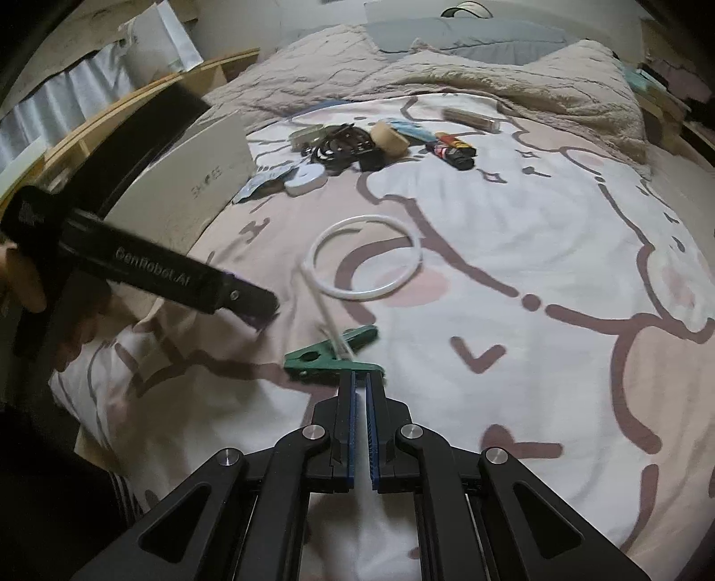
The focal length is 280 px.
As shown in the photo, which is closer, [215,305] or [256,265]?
[215,305]

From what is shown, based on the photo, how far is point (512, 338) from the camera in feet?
0.421

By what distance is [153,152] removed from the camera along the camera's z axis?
0.083m

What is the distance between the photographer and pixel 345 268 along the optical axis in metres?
0.190

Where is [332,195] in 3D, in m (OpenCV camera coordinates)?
(-0.028, -0.114, 0.264)

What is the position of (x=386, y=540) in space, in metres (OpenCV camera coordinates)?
(0.010, 0.092, 0.081)

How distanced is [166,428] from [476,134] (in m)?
0.472

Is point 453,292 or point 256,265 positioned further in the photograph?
point 256,265

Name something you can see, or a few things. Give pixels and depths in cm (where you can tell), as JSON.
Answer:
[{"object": "rumpled blanket", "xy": [491, 72]}, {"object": "green clothes peg", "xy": [333, 357], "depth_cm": 13.4}]

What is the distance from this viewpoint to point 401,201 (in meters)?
0.231

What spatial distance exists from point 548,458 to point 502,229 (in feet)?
0.539

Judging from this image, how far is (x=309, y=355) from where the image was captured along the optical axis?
0.139 metres

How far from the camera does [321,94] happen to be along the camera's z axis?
0.564 meters

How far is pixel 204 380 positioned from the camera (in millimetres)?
150

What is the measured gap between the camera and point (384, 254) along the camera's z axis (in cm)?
19.2

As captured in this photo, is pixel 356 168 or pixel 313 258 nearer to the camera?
pixel 313 258

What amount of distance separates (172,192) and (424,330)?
293 mm

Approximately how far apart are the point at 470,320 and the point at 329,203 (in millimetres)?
180
